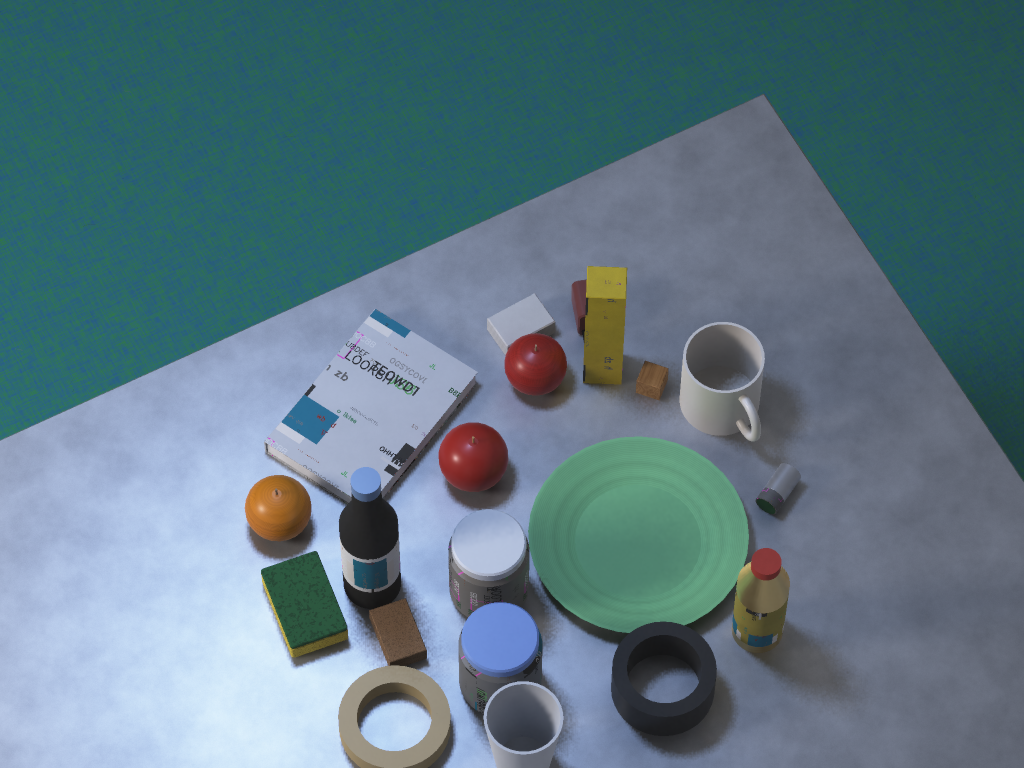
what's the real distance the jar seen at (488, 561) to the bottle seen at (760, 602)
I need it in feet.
I get 0.9 ft.
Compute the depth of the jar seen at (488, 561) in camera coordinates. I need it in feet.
13.0 ft.
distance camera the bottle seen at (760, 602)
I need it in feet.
I'd say 12.9 ft.
